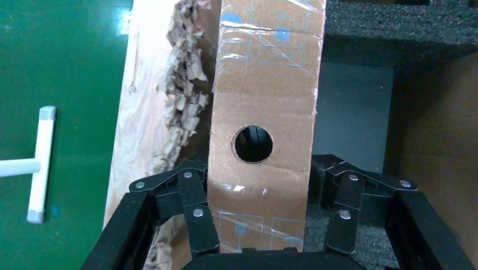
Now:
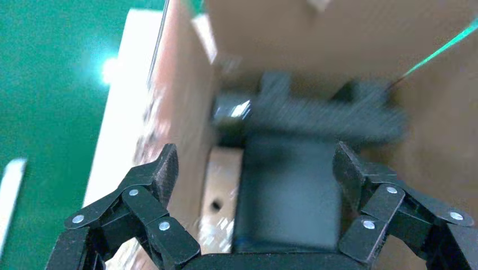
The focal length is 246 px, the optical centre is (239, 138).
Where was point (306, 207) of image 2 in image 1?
[356, 134]
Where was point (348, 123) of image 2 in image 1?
[426, 23]
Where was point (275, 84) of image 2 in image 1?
out of view
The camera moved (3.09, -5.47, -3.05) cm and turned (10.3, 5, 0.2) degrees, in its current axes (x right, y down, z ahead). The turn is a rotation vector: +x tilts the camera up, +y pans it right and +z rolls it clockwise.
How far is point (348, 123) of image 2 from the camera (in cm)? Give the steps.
In image 1: (426, 23)
Lens distortion: small
Corrected for the turn = (426, 23) rotated by (-10.3, -5, -0.2) degrees = (384, 77)
Disparity in y = 77 − 123 = -46 px
Pixels from centre = 77 − 138 = -61 px
Depth = (focal length × move down − pixels from centre × move ahead) ÷ disparity = (246 × (-5.47) − (-61) × (-3.05)) ÷ (-46) = (-1345.62 − 186.05) ÷ (-46) = -1531.67 ÷ (-46) = 33.3 cm
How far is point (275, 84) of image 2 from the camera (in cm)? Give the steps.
In image 1: out of view, so can't triangulate
Estimated depth ≈ 33.7 cm
